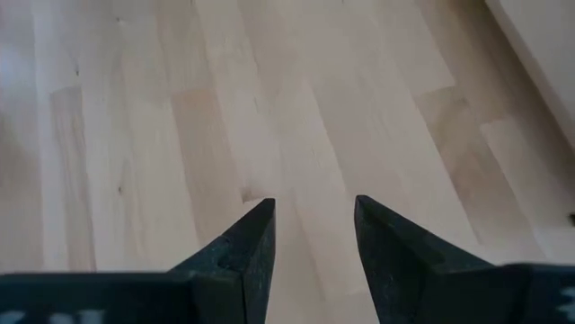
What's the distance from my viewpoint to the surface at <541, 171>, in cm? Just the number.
26.4

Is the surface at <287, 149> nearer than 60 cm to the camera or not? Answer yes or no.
yes

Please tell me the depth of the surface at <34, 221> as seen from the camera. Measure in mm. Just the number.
271

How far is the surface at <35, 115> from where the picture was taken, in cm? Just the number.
30.2

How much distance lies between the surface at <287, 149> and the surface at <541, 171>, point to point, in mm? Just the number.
233

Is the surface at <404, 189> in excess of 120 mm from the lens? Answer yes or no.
yes

